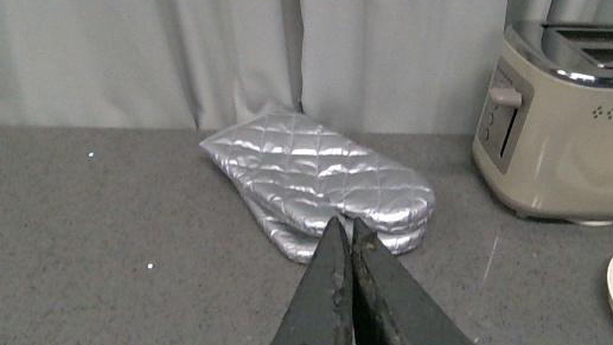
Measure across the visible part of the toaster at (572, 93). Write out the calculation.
Real size ≈ 23.0 cm
Edges: (572, 24), (572, 221)
Apparent size = 221 - 24 = 197 px
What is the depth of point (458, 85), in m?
0.656
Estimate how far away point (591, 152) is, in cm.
47.3
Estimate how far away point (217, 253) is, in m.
0.487
